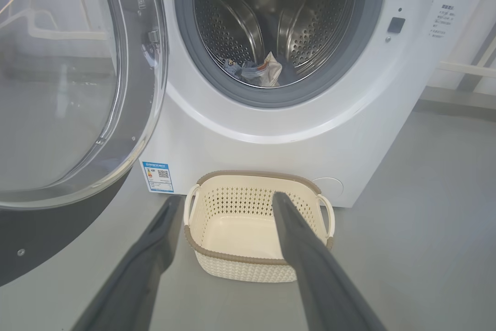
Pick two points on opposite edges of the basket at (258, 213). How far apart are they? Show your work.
True size ≈ 22.8 cm
Edge pixels: (255, 281), (261, 172)
Size in the image = √((261 - 255)² + (281 - 172)²) = 109 px
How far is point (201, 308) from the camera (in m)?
0.42
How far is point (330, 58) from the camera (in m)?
0.40
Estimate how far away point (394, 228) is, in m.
0.58
